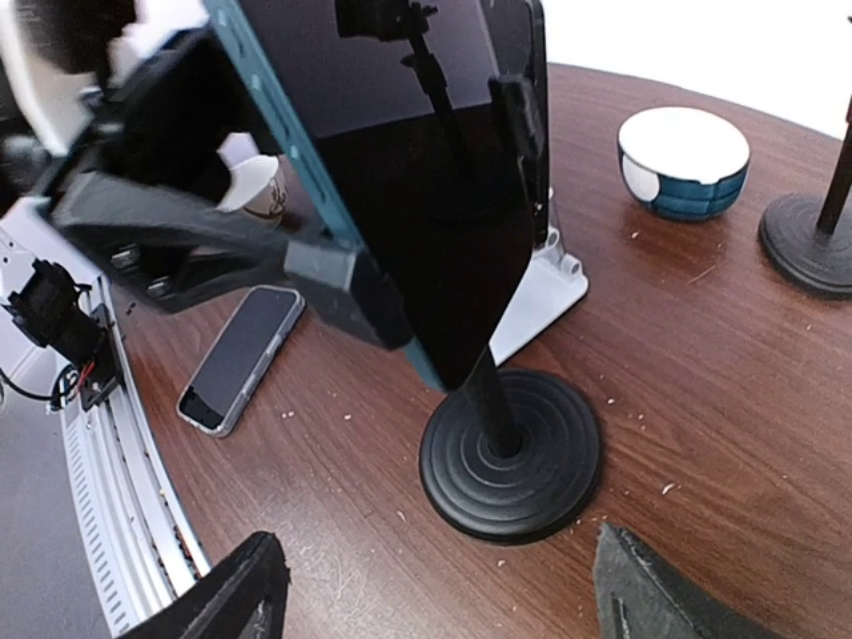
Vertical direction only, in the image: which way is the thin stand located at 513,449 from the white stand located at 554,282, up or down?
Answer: Down
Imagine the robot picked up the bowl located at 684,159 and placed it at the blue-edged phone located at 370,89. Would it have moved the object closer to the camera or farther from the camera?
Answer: Closer
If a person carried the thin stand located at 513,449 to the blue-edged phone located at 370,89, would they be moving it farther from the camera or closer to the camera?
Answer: Closer
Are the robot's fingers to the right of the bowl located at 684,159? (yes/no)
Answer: No
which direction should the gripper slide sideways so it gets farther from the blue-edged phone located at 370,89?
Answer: Right
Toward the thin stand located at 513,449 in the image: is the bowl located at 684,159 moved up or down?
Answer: Down
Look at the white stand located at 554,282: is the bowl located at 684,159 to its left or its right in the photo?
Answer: Right
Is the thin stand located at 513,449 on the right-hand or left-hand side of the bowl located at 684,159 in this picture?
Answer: Left
